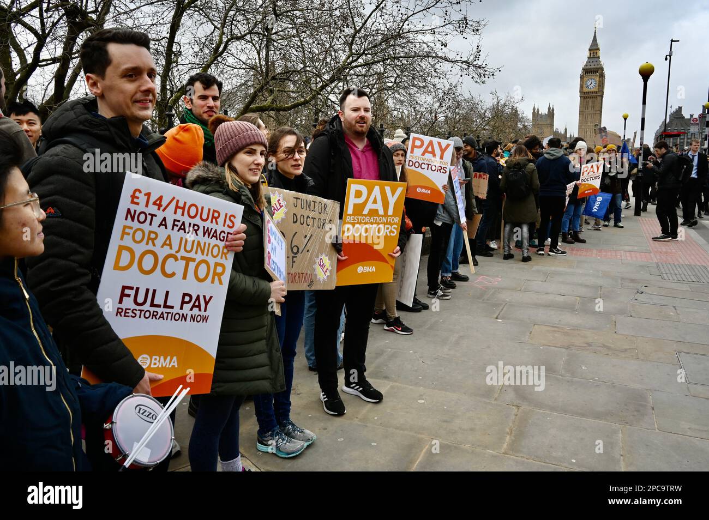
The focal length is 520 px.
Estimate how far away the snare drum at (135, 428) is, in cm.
166.0
